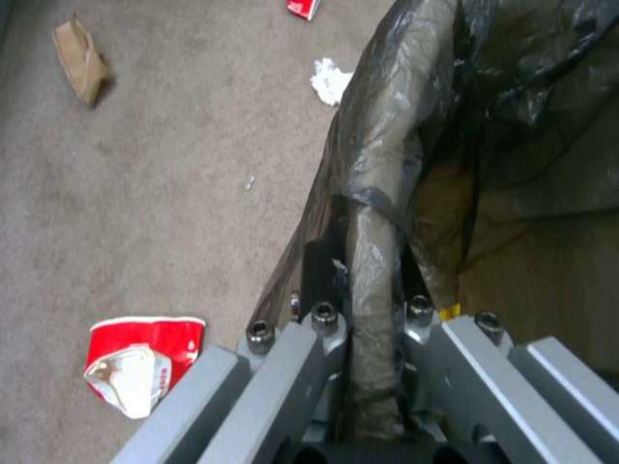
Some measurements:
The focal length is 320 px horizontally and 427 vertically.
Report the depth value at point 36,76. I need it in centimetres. 69.0 centimetres
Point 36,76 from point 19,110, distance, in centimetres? 8.1 centimetres
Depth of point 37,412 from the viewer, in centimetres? 43.1 centimetres
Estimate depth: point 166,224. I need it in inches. 22.6 inches
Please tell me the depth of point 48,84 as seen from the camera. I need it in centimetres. 68.3 centimetres
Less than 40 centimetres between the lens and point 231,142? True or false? false
